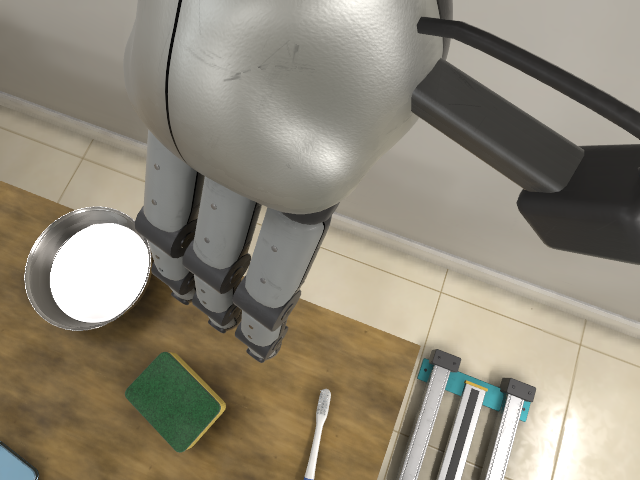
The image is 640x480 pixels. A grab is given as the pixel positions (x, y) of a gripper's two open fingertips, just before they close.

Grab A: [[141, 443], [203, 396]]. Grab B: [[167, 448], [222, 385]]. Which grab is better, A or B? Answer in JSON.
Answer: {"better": "B", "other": "finger_hits_object"}

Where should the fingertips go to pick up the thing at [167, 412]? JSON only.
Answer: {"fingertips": [[151, 430], [206, 369]]}

